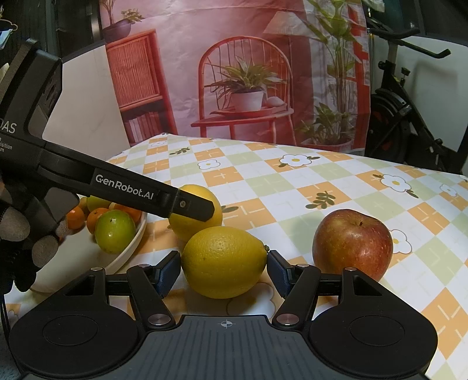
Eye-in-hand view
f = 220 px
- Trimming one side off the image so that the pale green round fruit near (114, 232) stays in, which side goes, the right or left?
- right
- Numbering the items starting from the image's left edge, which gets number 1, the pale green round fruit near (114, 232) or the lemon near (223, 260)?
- the pale green round fruit
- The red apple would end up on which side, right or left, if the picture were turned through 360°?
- right
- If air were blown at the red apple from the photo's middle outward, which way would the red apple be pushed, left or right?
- right
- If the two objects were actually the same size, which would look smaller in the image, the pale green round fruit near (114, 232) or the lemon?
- the pale green round fruit
